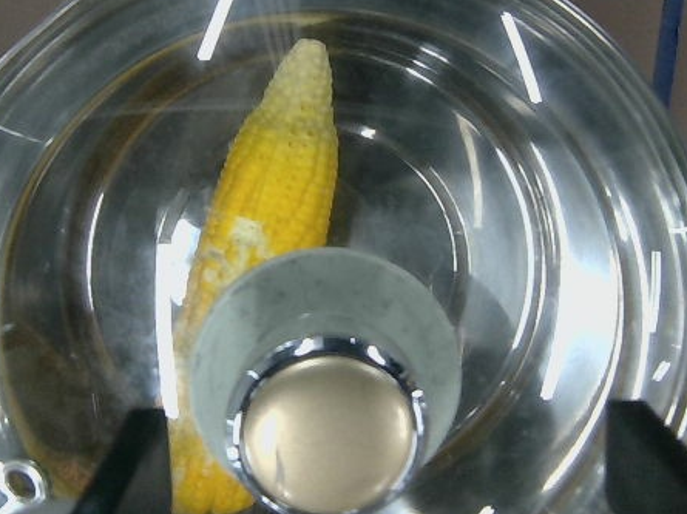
Operator: How far is the lid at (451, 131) from the end effector fingertips? In cm, please.
Robot: 15.7 centimetres
